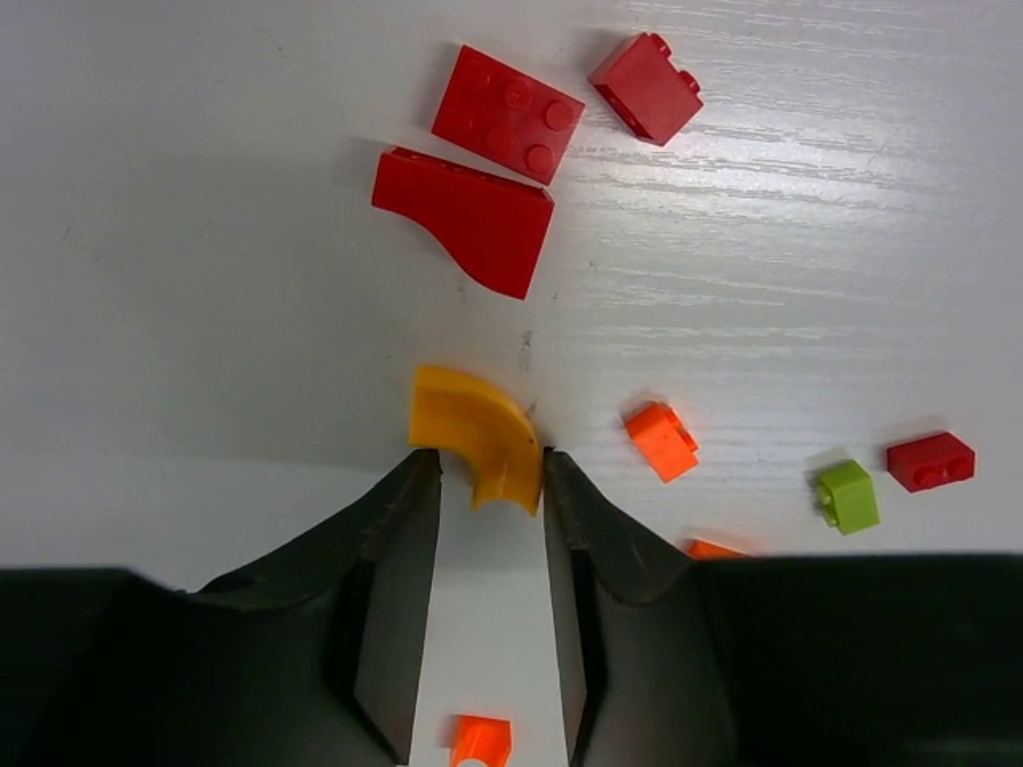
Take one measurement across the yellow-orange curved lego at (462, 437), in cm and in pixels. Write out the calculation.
True span ≈ 3.0 cm
Edge pixels: (409, 431), (539, 446)
Span in the image = √((539 − 409)² + (446 − 431)²) = 131 px
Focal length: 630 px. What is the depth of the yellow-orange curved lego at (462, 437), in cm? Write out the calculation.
Depth = focal length × true span ÷ span in the image = 630 × 3.0 ÷ 131 = 14.4 cm
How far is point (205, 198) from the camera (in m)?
0.123
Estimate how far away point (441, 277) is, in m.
0.132
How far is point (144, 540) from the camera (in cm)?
15.7
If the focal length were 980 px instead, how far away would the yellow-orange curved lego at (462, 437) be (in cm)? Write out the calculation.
Depth = focal length × true span ÷ span in the image = 980 × 3.0 ÷ 131 = 22.4 cm
